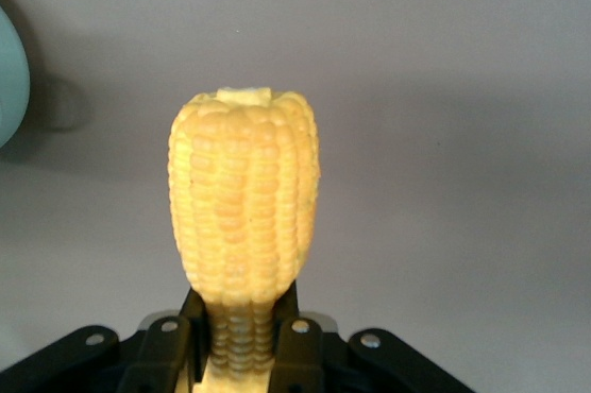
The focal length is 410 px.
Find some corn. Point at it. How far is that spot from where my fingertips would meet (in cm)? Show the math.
Where the fingertips would meet: at (247, 296), depth: about 16.4 cm
Corn: at (242, 146), depth: about 11.1 cm
Forward = object depth - fingertip depth = 11.1 - 16.4 = -5.3 cm
Right of the fingertips: about 0.2 cm
Down from the fingertips: about -6.0 cm
Straight-line distance = sqrt(forward^2 + right^2 + down^2) = sqrt((-5.3)^2 + 0.2^2 + (-6.0)^2) = 8.0 cm
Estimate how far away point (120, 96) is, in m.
0.51
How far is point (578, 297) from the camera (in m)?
0.55
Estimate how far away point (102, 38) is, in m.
0.49
